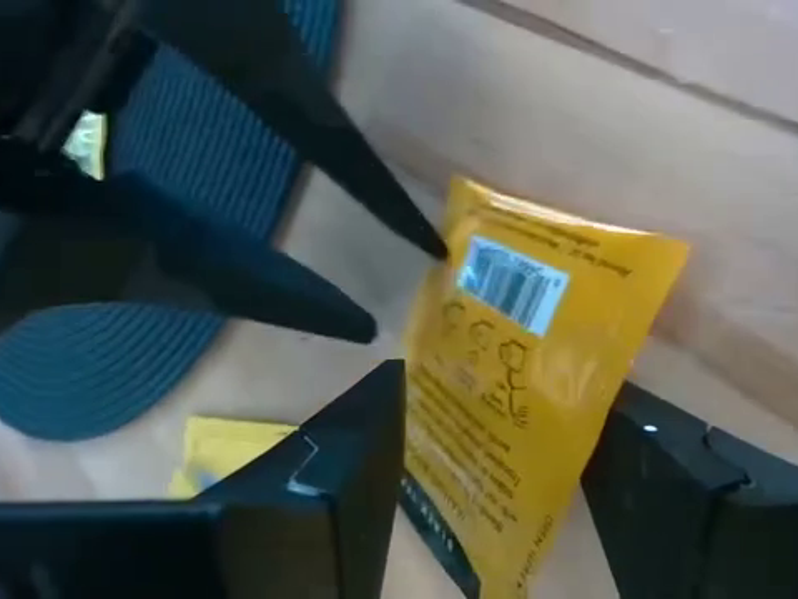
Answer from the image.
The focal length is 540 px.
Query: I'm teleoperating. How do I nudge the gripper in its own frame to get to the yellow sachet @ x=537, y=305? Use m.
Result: Right: 0.01 m, up: 0.02 m, forward: 0.00 m
